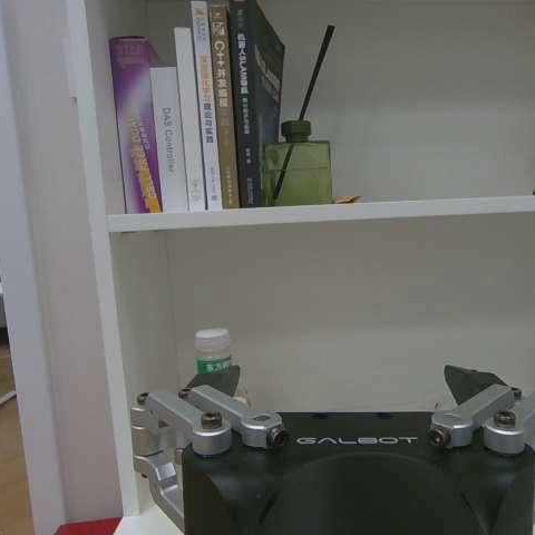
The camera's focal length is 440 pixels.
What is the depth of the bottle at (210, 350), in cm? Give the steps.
Actual span ≈ 3.9 cm
Endpoints: (196, 351), (230, 349)
Apparent span = sqrt((230 - 196)^2 + (351 - 349)^2) = 34 px
Distance from the camera = focal length * actual span / apparent span = 440 * 3.9 / 34 = 50.5 cm
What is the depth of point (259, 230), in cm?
71.0
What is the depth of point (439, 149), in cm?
73.4
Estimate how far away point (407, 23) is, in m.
0.704
